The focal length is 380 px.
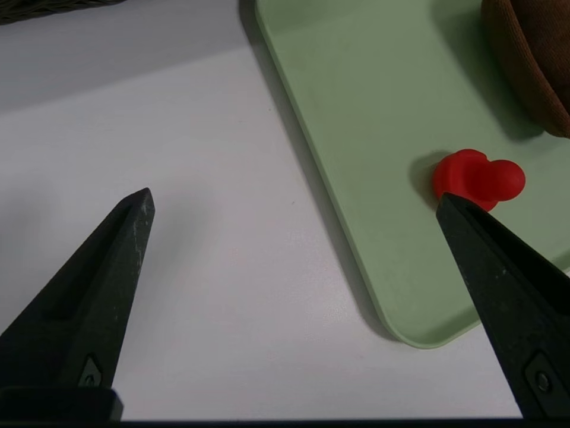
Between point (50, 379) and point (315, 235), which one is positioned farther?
point (315, 235)

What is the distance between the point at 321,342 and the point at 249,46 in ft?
0.641

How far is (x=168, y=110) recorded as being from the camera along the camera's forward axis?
0.230m

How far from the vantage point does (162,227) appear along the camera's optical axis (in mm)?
219

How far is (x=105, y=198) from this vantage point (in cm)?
21.2

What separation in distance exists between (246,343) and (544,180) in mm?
257

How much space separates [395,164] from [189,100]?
144 mm

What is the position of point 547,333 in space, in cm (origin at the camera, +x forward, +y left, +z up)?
(7.6, -5.1, -2.3)

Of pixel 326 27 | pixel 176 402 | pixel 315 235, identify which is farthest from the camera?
pixel 326 27

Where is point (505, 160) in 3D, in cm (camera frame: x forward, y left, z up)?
(24.6, -13.8, 3.3)

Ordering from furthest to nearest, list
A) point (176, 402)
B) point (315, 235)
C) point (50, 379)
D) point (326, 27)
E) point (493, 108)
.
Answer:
1. point (493, 108)
2. point (326, 27)
3. point (315, 235)
4. point (176, 402)
5. point (50, 379)

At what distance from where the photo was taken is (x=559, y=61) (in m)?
0.259

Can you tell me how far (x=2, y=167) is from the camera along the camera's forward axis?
19.9 cm

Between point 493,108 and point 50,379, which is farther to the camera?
point 493,108

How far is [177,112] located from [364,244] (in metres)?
0.145

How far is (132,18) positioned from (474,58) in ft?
0.824

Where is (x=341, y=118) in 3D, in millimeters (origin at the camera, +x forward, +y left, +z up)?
(261, -38, 64)

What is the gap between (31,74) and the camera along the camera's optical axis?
0.210m

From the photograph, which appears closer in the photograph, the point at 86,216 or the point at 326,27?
the point at 86,216

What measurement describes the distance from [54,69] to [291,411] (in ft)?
0.797

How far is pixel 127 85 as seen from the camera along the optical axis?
22.5cm

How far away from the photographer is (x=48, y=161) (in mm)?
206

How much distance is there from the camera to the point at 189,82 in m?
0.236
